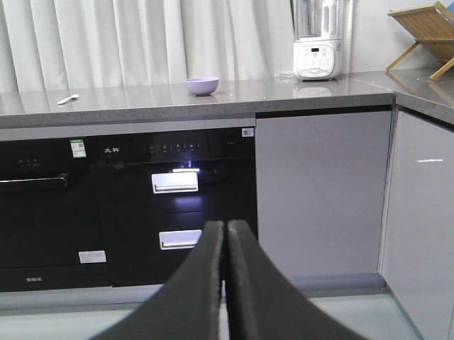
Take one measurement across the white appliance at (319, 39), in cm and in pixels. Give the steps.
True size ≈ 18.4 cm
Opposite edges: (295, 39), (341, 40)
Apparent size = √((341 − 295)² + (40 − 39)²) = 46 px
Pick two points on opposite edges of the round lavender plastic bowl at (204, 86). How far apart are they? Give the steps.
True size ≈ 11.2 cm
Opposite edges: (186, 86), (216, 86)
Apparent size = 216 − 186 = 30 px
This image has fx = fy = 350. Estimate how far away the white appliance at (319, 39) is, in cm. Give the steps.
Distance = focal length × true size / apparent size = 350 × 18.4 / 46 = 140.0 cm
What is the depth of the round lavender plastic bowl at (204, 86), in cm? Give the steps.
Distance = focal length × true size / apparent size = 350 × 11.2 / 30 = 130.7 cm
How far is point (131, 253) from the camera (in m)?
1.364
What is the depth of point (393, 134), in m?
1.170
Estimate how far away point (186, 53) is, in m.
1.693
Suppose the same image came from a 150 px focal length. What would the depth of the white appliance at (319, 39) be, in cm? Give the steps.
Distance = focal length × true size / apparent size = 150 × 18.4 / 46 = 60.0 cm
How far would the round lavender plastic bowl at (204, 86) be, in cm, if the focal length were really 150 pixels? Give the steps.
Distance = focal length × true size / apparent size = 150 × 11.2 / 30 = 56.0 cm
